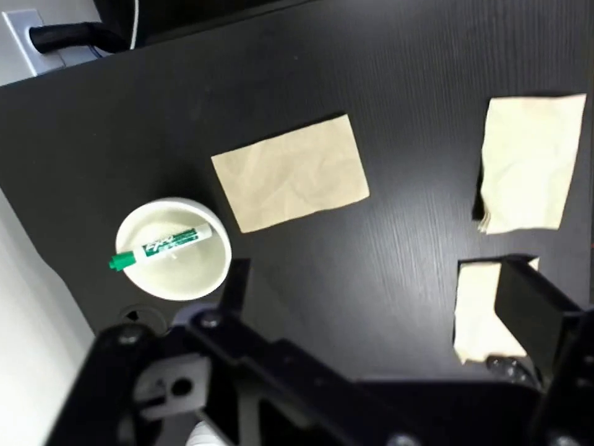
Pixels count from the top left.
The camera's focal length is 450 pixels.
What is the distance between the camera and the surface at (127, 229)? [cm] Looks like 50.0 cm.
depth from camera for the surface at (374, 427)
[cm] Its depth is about 7.3 cm.
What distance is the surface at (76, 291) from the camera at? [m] Somewhere near 0.605 m.
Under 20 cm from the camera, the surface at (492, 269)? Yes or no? no
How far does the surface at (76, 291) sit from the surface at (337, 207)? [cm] Close to 36.7 cm.
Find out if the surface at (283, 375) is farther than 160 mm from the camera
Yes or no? no
